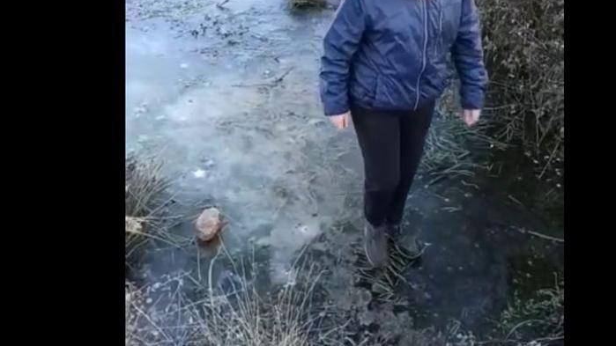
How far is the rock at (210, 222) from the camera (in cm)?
387.8
